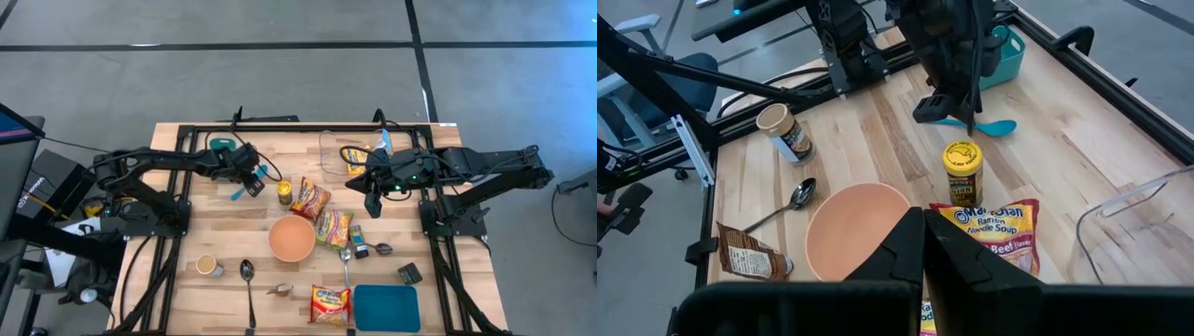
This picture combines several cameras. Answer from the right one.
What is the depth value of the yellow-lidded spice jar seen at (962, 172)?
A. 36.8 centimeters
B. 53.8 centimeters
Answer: A
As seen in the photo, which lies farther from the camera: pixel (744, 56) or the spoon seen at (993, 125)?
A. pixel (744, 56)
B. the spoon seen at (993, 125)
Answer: A
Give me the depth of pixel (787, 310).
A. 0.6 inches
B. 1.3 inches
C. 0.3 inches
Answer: B
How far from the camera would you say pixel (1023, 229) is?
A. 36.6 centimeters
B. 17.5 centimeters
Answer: A
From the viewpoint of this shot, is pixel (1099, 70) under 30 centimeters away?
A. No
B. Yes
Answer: A
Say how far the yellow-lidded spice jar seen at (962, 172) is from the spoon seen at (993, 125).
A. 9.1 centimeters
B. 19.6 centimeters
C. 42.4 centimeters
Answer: B
